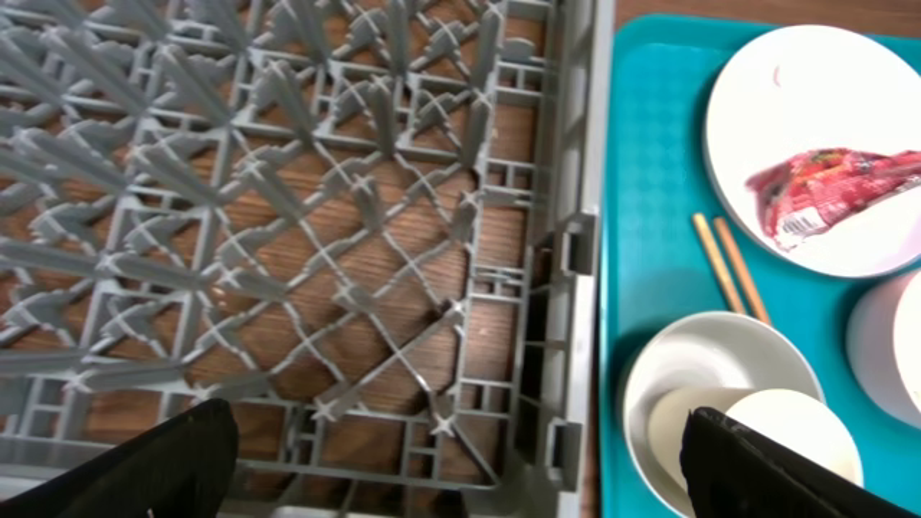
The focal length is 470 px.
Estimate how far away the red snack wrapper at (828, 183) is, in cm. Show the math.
Physical span ≈ 9.6 cm
Edge pixels: (760, 218), (885, 156)
Span in the image = √((885 - 760)² + (218 - 156)²) = 140 px
Depth = focal length · physical span / span in the image = 470 · 9.6 / 140 = 32.2 cm
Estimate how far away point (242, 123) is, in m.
0.30
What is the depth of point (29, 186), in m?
0.28
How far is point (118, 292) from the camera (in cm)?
27.6
